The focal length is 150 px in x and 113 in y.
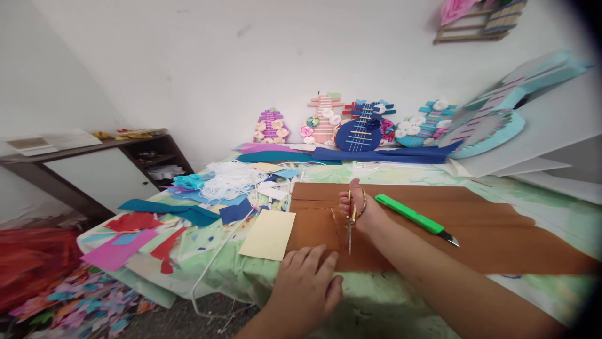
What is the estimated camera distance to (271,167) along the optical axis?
1.867 ft

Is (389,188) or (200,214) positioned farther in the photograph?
(389,188)

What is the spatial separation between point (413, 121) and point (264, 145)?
2.559ft

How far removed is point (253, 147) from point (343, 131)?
47.0 cm

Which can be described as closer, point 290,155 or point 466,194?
point 466,194

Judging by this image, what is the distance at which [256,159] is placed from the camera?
2.280 feet

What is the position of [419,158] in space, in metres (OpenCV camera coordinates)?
(0.478, -0.063, 0.604)

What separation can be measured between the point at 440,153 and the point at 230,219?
0.825 meters

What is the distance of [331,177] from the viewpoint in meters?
0.518

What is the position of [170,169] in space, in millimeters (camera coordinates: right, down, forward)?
(-1191, -7, 1326)

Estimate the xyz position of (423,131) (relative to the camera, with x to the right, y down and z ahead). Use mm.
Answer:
(618, -264, 755)

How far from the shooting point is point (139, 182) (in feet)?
3.673

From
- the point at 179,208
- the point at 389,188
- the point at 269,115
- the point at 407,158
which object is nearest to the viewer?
the point at 179,208

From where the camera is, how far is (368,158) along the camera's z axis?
2.104ft

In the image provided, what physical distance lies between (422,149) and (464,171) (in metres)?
0.207

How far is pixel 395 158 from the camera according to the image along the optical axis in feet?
2.045

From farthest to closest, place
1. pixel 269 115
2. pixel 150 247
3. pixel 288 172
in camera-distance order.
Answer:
pixel 269 115, pixel 288 172, pixel 150 247

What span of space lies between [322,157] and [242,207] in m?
0.420

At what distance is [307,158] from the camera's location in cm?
65.3

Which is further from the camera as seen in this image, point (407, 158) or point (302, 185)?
point (407, 158)

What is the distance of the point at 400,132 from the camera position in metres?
0.777

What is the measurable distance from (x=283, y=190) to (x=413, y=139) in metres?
0.783

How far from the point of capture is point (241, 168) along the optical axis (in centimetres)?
53.1
